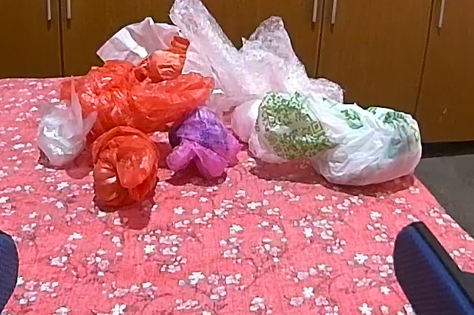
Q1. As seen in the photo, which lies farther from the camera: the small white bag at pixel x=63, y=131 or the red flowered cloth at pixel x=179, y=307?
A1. The small white bag

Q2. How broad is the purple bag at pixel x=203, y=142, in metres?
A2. Approximately 0.062 m

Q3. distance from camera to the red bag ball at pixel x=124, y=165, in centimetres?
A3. Approximately 35.1 cm

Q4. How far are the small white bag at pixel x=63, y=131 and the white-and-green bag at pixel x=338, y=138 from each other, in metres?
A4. Approximately 0.274 m

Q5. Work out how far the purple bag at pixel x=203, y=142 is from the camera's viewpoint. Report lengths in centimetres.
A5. Approximately 42.3 cm

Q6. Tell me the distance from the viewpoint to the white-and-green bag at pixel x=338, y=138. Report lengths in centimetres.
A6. Approximately 41.8 cm

